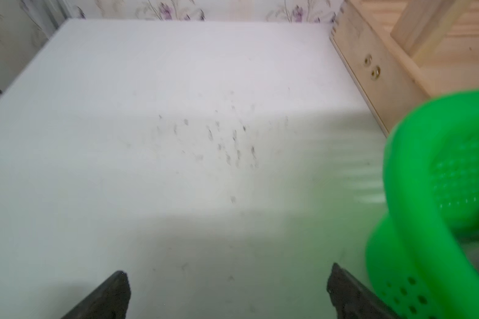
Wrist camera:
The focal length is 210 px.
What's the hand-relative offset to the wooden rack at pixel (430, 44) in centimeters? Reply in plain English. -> 18 centimeters to the right, 9 centimeters up and 15 centimeters forward, relative to the hand.
